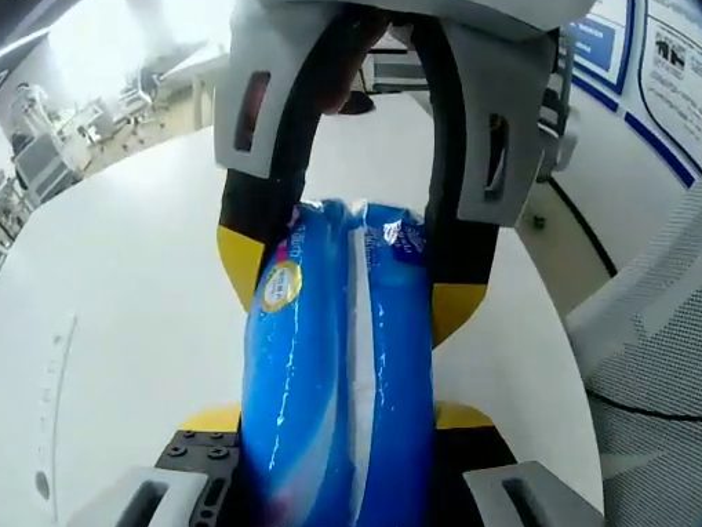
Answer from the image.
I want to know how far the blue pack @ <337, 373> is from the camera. The depth is 7.7 cm.
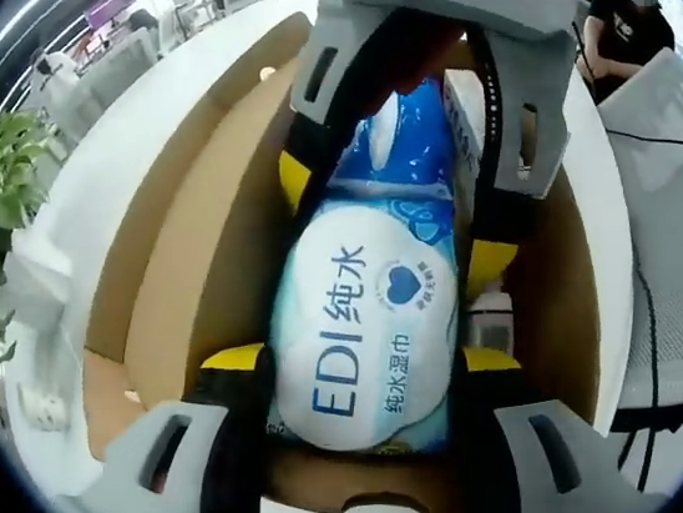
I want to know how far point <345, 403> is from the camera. The depth is 9.2 cm.
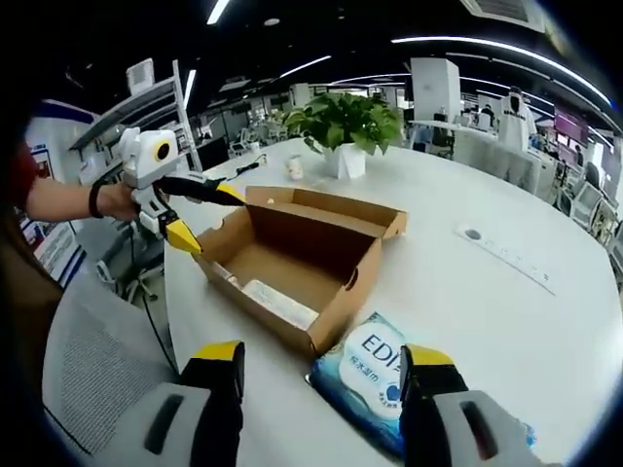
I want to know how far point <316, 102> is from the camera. The depth is 46.8 cm.
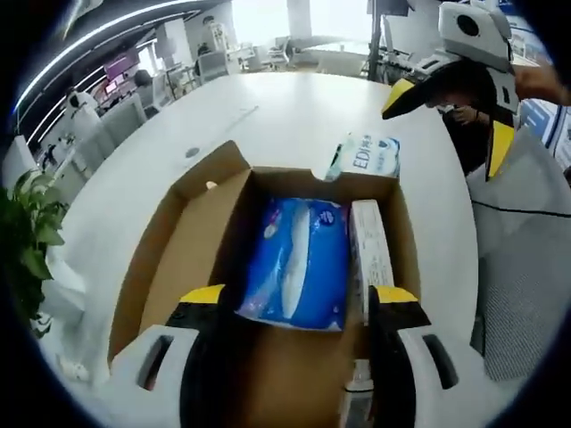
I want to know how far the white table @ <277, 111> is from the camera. The depth is 45.7 cm.
